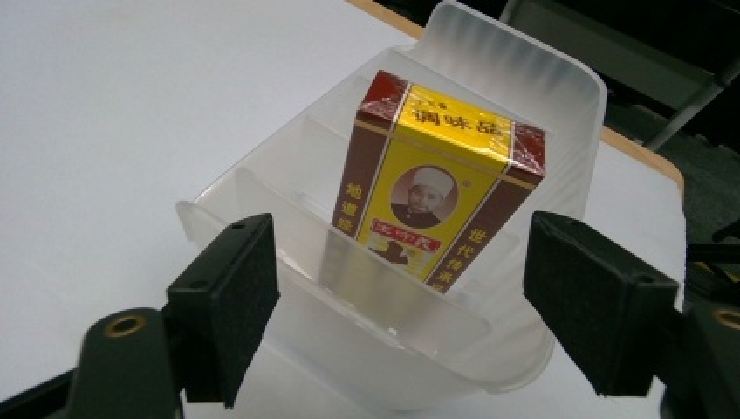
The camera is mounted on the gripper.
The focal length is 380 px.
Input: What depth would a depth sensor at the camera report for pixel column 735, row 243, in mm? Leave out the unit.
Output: 1181
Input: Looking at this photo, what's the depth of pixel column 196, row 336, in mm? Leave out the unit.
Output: 64
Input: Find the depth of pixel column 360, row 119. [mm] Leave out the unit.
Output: 122
